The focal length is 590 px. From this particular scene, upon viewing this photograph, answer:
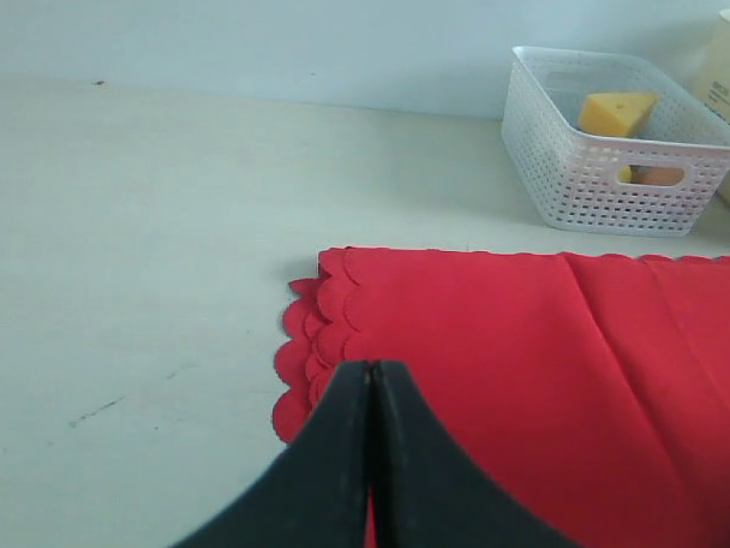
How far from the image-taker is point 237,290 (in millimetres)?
399

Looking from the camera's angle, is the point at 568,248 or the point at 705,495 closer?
the point at 705,495

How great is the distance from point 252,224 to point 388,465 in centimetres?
39.4

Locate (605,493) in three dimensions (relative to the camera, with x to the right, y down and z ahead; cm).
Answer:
(11.9, 10.8, 29.9)

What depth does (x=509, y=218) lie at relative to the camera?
19.92 inches

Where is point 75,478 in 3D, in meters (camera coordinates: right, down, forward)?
(-0.136, 0.096, 0.286)

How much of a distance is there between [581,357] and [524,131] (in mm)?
265

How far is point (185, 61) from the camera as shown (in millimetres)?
624

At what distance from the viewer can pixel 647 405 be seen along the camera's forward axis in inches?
13.48

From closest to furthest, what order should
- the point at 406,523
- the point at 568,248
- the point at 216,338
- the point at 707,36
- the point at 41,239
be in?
the point at 406,523 < the point at 216,338 < the point at 41,239 < the point at 568,248 < the point at 707,36

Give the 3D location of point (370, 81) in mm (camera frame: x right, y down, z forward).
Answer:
(6, -211, 640)

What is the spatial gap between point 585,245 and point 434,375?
21.3 cm

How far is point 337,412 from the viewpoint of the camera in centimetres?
9.4

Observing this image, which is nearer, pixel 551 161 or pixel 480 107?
pixel 551 161

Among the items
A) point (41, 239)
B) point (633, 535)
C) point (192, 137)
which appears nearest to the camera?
point (633, 535)

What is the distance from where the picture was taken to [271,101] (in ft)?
2.122

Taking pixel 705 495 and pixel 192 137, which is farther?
pixel 192 137

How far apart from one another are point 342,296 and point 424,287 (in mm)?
58

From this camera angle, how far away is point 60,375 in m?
0.331

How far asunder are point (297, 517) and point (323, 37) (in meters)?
0.608

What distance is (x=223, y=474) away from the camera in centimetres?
29.5

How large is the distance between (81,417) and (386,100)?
46.7 cm

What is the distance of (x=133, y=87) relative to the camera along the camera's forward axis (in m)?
0.639
